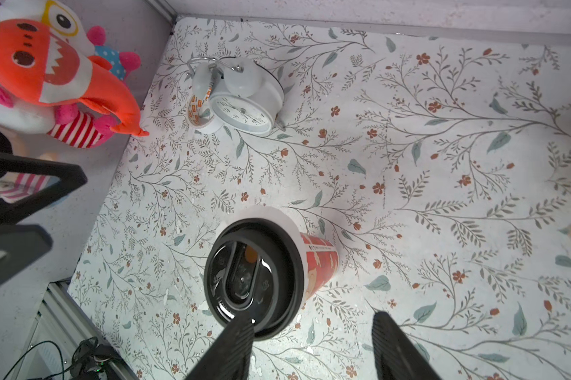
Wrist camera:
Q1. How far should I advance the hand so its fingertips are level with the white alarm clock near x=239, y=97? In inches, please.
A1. About 10.9 inches.

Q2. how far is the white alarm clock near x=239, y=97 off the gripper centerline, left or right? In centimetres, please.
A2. About 10.4 centimetres to the left, I think.

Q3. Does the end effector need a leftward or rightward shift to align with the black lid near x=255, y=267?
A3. It's left for the black lid near x=255, y=267.

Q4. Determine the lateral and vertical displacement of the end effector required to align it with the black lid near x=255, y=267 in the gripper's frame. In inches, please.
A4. You'd move 1.8 inches to the left and 1.4 inches down.

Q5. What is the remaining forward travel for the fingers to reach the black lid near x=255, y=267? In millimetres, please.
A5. Roughly 71 millimetres ahead of the tips.

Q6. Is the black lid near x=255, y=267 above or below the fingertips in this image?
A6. In the image, the black lid near x=255, y=267 is above the fingertips.

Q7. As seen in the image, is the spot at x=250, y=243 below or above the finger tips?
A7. The spot at x=250, y=243 appears above the finger tips in the image.

